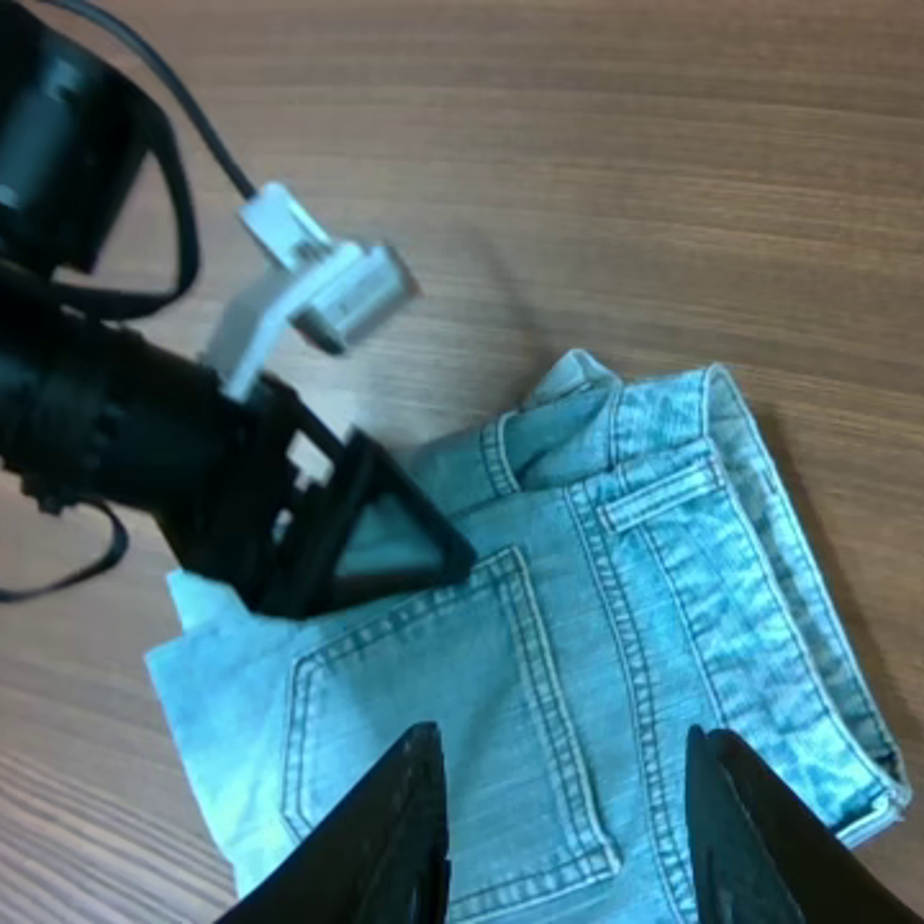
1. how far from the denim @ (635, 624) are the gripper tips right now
The fingertips are 23.2 centimeters from the denim @ (635, 624).
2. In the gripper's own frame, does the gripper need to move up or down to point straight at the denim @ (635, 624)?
To aim directly at the denim @ (635, 624), the end effector must shift, in its own frame, down.
